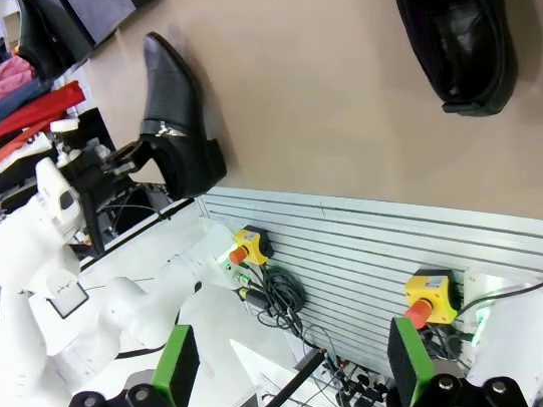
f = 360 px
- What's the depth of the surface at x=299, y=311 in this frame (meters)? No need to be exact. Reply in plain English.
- In this image, the depth of the surface at x=299, y=311 is roughly 0.97 m.
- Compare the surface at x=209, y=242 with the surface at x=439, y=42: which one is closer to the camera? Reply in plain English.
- Comparing the surface at x=209, y=242 and the surface at x=439, y=42, the smaller distance from the camera belongs to the surface at x=439, y=42.
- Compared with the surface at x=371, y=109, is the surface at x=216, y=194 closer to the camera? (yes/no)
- no
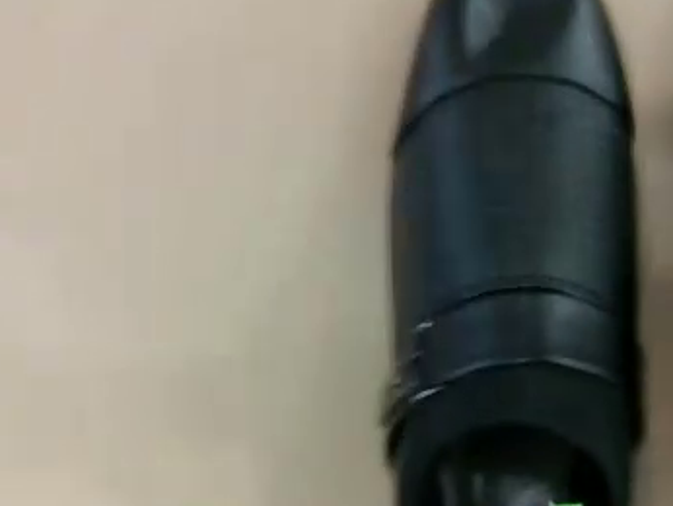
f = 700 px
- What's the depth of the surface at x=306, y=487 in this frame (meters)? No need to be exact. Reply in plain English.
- In this image, the depth of the surface at x=306, y=487 is roughly 0.29 m.
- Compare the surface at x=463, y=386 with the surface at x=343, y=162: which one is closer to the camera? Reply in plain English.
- Comparing the surface at x=463, y=386 and the surface at x=343, y=162, the smaller distance from the camera belongs to the surface at x=463, y=386.
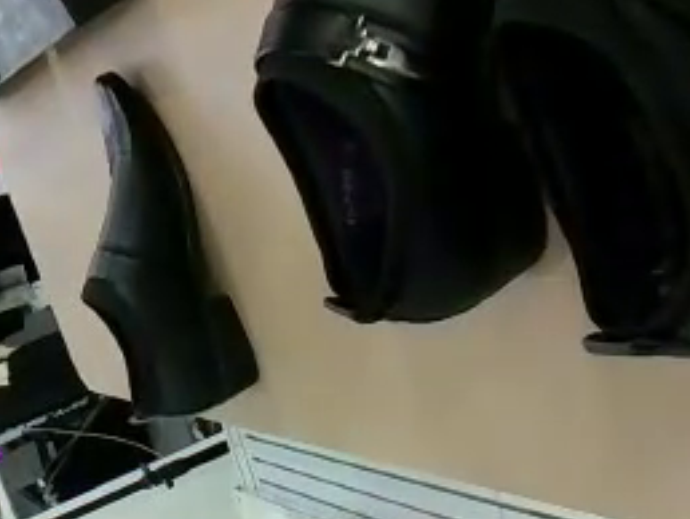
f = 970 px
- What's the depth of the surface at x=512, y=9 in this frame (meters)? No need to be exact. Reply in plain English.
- In this image, the depth of the surface at x=512, y=9 is roughly 0.29 m.
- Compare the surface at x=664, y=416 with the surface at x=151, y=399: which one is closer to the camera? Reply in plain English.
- Comparing the surface at x=664, y=416 and the surface at x=151, y=399, the smaller distance from the camera belongs to the surface at x=664, y=416.
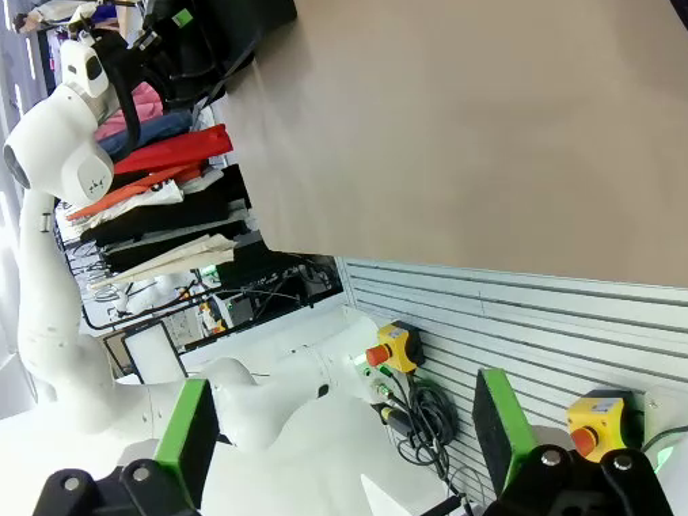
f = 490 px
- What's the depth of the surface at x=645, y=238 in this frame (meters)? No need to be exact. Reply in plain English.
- In this image, the depth of the surface at x=645, y=238 is roughly 0.31 m.
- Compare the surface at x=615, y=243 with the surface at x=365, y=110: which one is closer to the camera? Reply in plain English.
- Comparing the surface at x=615, y=243 and the surface at x=365, y=110, the smaller distance from the camera belongs to the surface at x=615, y=243.
